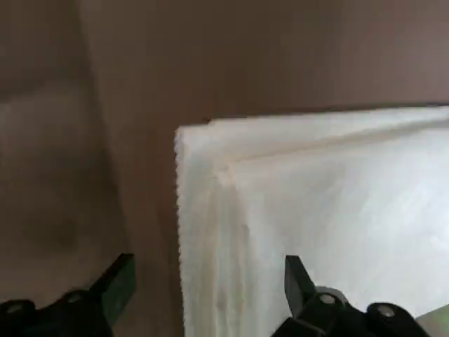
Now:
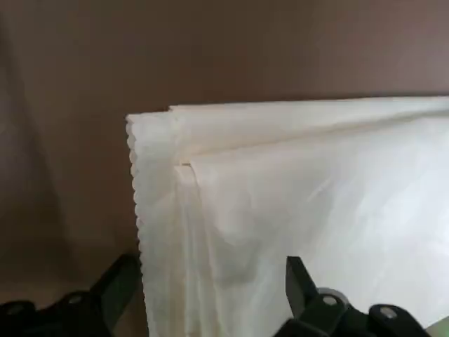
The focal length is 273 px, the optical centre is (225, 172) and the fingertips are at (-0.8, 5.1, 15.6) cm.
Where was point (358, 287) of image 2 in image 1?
[359, 278]
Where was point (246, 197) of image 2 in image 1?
[270, 199]
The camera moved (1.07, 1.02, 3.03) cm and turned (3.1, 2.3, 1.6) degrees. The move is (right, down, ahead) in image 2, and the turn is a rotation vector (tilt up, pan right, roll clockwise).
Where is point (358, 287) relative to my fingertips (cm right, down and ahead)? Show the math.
In image 1: (359, 278)
Lens distortion: small
Without the rotation = (359, 278) rotated by (-3.1, -2.3, -1.6) degrees = (352, 289)
Shift in x = 352 - 358 = -6 px, too small to triangulate
Estimated depth: about 22.0 cm
Right of the camera: about 10.8 cm
Down from the camera: about 9.4 cm
From the fingertips = (right, down, depth) - fingertips = (10.8, 9.4, 22.0) - (-0.8, 5.1, 15.6) = (11.6, 4.3, 6.4) cm
Between the fingers? no
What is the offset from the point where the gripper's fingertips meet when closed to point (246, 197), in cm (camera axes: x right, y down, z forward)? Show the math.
In image 1: (270, 199)
Lens distortion: small, but the shift is too small to rely on once the turn is undone
Estimated depth: about 15.8 cm
Right of the camera = (x - centre x) * depth / focal length = (246 - 225) * 15.8 / 273 = 1.2 cm
Down from the camera = (y - centre y) * depth / focal length = (197 - 172) * 15.8 / 273 = 1.4 cm
From the fingertips = (right, down, depth) - fingertips = (1.2, 1.4, 15.8) - (-0.8, 5.1, 15.6) = (2.0, -3.7, 0.2) cm
Between the fingers? no
